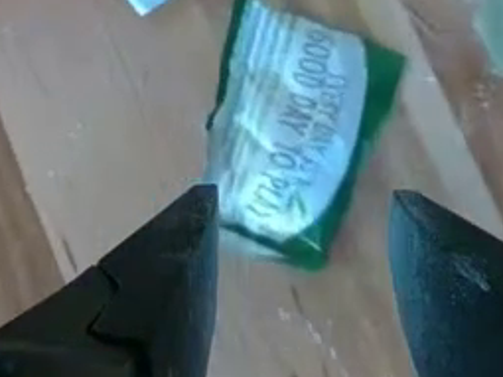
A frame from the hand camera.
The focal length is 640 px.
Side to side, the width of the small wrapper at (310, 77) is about 1.3 inches.
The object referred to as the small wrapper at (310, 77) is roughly 1.8 inches long.
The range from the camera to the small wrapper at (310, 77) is 5.2 inches.
